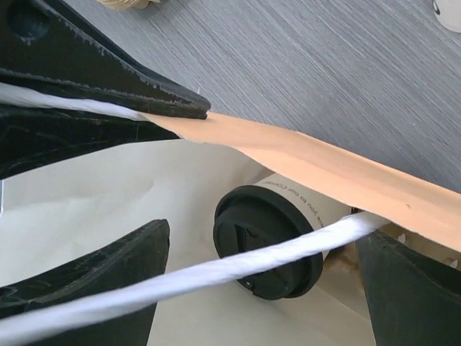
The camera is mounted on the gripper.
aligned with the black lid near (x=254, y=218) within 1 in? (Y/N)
N
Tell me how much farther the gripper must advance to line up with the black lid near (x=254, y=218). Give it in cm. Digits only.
5.5
